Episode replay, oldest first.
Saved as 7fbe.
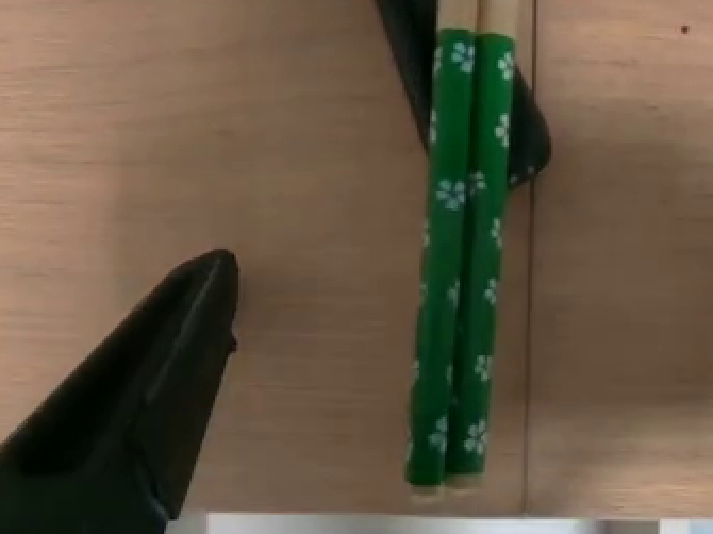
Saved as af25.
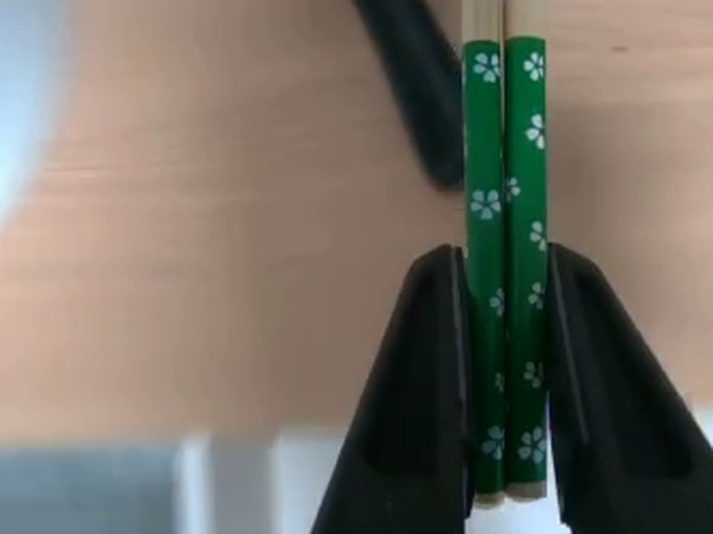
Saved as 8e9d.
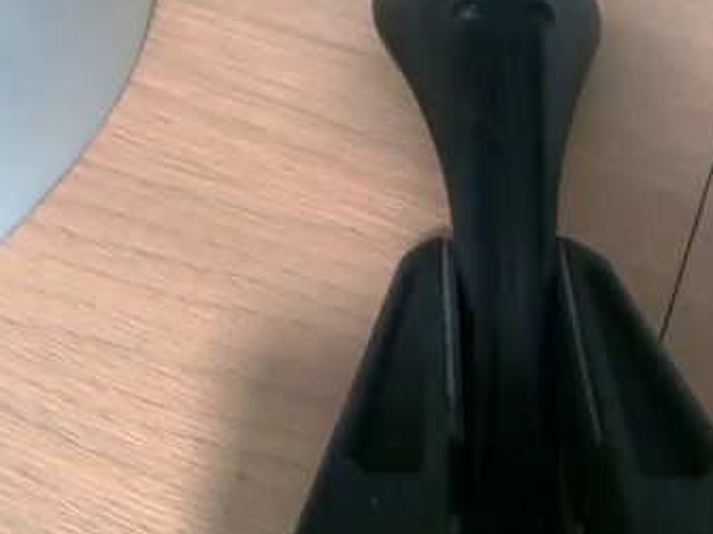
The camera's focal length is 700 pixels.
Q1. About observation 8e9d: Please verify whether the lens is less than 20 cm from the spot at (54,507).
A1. Yes.

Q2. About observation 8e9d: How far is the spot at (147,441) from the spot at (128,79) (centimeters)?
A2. About 8.1 cm.

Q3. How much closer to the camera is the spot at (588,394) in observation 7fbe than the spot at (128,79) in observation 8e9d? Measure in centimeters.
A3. 2.8 cm.

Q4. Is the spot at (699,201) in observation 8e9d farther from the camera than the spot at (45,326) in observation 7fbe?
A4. No.

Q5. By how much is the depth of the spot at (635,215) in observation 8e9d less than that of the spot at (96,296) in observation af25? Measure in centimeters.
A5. 8.1 cm.

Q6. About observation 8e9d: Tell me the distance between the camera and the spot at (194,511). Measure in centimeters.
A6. About 13.0 cm.

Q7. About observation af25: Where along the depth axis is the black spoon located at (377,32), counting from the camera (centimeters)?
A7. About 19.4 cm.

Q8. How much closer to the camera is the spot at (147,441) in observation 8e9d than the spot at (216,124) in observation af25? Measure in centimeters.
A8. 7.9 cm.

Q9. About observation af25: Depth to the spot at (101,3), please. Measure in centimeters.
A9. About 22.0 cm.

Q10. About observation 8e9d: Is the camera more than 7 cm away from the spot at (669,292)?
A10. Yes.

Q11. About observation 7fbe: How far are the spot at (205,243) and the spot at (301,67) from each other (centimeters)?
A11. About 4.1 cm.

